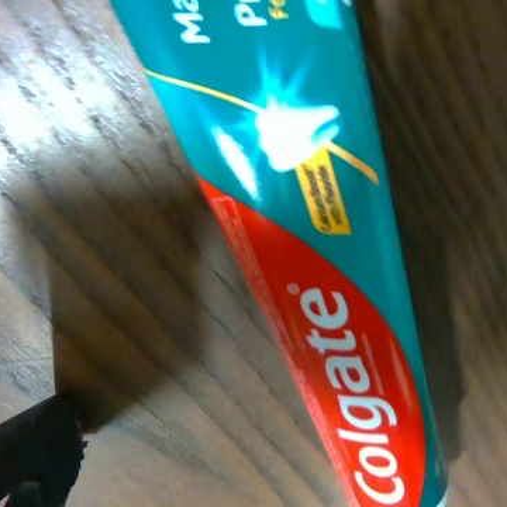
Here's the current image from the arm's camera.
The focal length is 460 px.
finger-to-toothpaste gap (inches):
3
